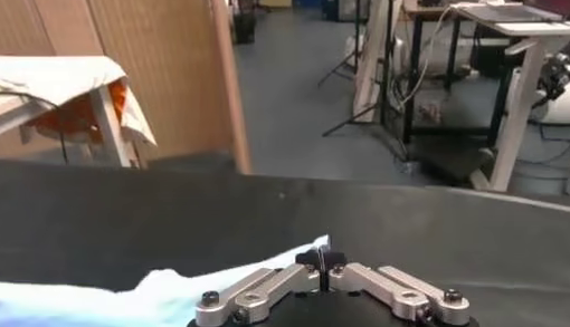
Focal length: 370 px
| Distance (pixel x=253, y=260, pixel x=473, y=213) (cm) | 22 |
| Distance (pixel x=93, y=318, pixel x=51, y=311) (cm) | 3 |
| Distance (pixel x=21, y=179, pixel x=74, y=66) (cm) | 62 |
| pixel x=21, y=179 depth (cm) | 48 |
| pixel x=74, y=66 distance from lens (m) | 0.99 |
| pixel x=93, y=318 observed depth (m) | 0.27 |
